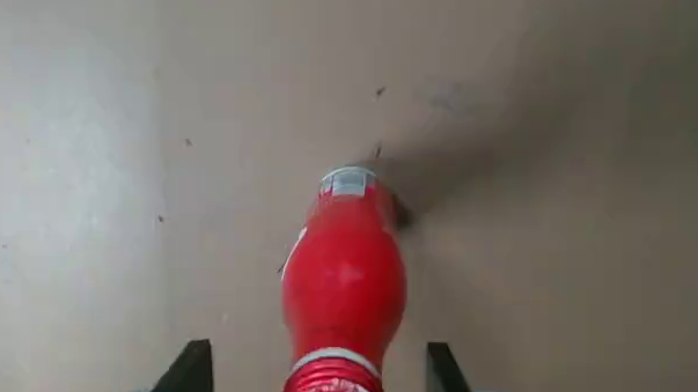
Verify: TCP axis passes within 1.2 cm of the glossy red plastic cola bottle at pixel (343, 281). no
